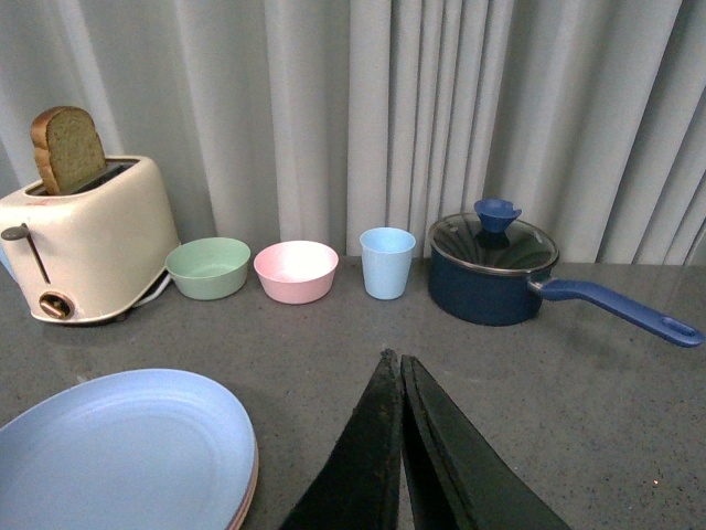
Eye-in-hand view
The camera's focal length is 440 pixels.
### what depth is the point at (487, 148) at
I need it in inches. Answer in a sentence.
Seen from the camera, the point at (487, 148) lies at a depth of 24.5 inches.

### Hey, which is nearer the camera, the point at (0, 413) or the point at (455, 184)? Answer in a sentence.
Between the point at (0, 413) and the point at (455, 184), the one closer to the camera is the point at (0, 413).

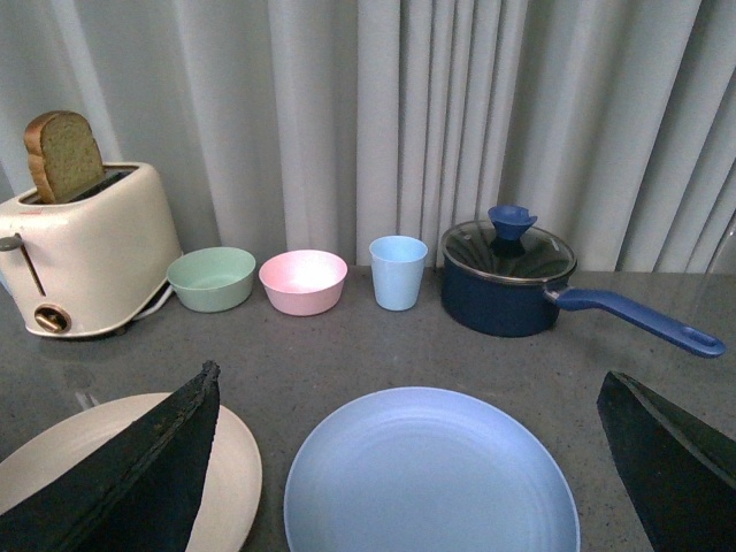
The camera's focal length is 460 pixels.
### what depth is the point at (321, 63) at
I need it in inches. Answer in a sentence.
Seen from the camera, the point at (321, 63) lies at a depth of 22.5 inches.

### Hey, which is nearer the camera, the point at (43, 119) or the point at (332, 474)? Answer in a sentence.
Between the point at (43, 119) and the point at (332, 474), the one closer to the camera is the point at (332, 474).

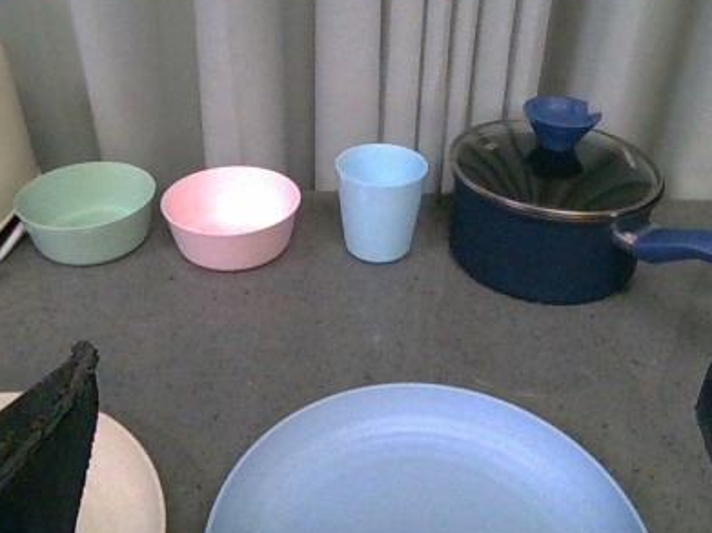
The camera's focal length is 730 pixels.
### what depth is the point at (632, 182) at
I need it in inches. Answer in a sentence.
Seen from the camera, the point at (632, 182) lies at a depth of 22.0 inches.

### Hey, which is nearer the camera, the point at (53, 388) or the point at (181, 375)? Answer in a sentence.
Between the point at (53, 388) and the point at (181, 375), the one closer to the camera is the point at (53, 388).

